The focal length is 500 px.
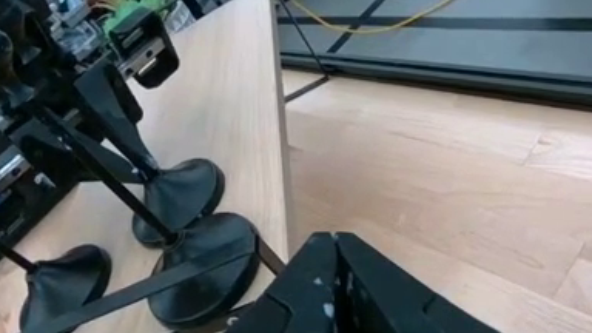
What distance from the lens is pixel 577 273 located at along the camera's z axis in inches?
12.43

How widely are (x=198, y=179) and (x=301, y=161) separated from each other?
0.775 feet

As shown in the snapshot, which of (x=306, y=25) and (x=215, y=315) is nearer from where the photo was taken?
(x=215, y=315)

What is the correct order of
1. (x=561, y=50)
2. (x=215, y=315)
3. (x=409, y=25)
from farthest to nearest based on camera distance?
(x=409, y=25)
(x=561, y=50)
(x=215, y=315)

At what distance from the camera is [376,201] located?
0.442m

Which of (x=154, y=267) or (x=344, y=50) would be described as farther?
(x=344, y=50)

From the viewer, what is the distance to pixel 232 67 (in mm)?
432

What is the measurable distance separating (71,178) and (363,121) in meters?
0.304

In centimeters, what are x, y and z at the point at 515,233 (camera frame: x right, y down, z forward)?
(15.5, 4.7, 35.5)

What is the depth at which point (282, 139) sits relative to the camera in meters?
0.323

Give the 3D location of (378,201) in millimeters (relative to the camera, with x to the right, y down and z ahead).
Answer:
(72, 31, 442)

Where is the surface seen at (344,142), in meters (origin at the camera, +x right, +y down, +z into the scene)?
(0.050, -0.025, 0.522)

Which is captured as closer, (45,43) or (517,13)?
(45,43)

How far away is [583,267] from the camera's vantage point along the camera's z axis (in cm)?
31.6

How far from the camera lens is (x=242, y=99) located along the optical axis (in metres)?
0.380

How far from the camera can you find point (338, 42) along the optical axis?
2517mm

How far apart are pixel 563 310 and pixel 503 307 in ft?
0.113

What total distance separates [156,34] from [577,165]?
1.051ft

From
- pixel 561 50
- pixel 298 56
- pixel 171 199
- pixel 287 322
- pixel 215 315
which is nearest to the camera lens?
pixel 287 322

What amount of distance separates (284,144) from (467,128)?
20.6 centimetres

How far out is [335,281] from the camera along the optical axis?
83mm

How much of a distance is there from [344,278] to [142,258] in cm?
24.3

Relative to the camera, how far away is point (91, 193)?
15.81 inches
